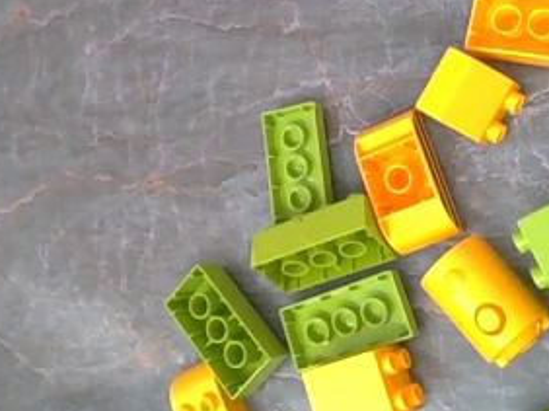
Query: Based on the photo, is the orange block at (472, 283) too wide to grip with fingers that open to 20 mm? Yes or no?
Result: yes
Query: To get the lime green brick at (328, 244) onto the lime green lego at (224, 328), is the required image direction down or up?
Result: down
Query: If the lime green brick at (328, 244) were picked up and set down at the lime green lego at (224, 328), which way would it have moved across the image: left or right?
Result: left
Query: In image coordinates, is the lime green lego at (224, 328) located right or left of the orange block at (472, 283)?
Result: left
